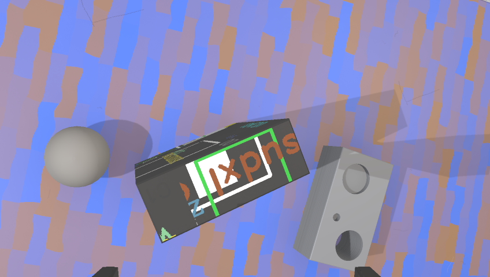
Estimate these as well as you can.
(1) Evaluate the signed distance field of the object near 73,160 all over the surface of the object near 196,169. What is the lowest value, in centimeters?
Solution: 1.6
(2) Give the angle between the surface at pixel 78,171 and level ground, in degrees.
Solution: 25
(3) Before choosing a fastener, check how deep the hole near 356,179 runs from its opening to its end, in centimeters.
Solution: 0.4
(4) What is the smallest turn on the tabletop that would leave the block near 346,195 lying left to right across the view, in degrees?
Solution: 72
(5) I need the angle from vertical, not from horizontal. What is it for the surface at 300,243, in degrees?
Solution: 0
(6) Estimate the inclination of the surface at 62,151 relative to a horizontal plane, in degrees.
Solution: 24
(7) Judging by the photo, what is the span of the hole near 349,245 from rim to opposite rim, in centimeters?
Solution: 2.3
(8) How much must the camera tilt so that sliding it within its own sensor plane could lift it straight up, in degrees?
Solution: 74
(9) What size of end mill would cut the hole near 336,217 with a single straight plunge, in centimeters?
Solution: 0.6
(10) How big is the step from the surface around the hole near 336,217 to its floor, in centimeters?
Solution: 0.5
